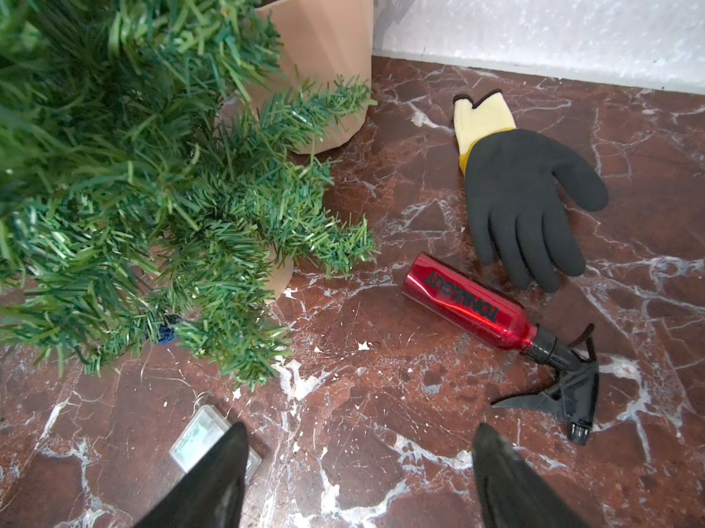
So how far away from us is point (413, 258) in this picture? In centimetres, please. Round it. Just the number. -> 34
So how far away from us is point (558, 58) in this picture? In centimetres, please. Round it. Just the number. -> 41
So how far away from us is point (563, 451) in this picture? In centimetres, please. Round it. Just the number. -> 25
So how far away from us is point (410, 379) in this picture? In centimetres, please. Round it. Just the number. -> 29
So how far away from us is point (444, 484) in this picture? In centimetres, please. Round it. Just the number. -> 26
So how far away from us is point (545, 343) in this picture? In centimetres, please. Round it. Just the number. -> 25
